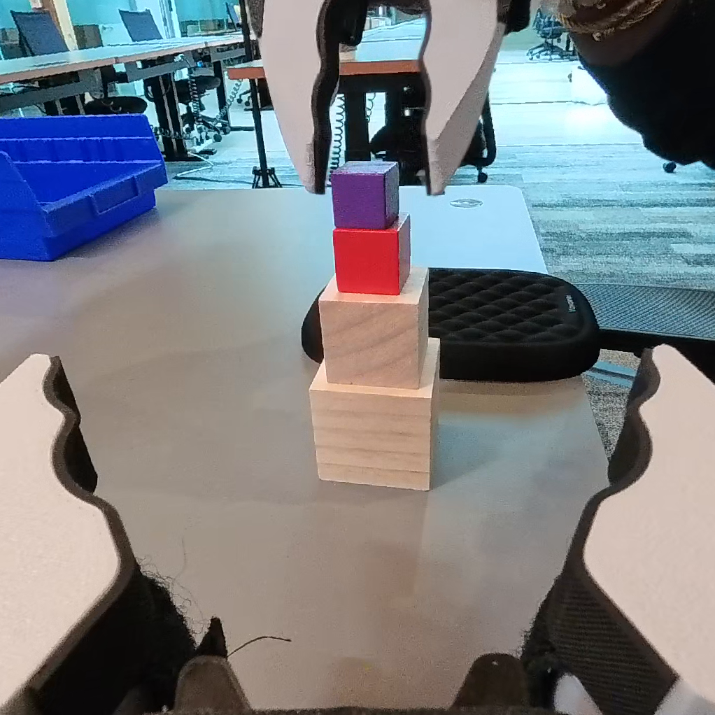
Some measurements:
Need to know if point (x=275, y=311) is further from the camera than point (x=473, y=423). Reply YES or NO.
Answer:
YES
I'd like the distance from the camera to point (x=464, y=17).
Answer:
around 18.0 centimeters
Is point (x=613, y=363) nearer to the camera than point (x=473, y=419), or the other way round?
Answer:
point (x=473, y=419)
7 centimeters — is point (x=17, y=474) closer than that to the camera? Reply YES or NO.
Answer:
NO
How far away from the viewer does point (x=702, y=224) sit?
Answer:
around 252.8 centimeters
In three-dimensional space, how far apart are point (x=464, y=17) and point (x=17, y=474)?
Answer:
around 17.9 centimeters
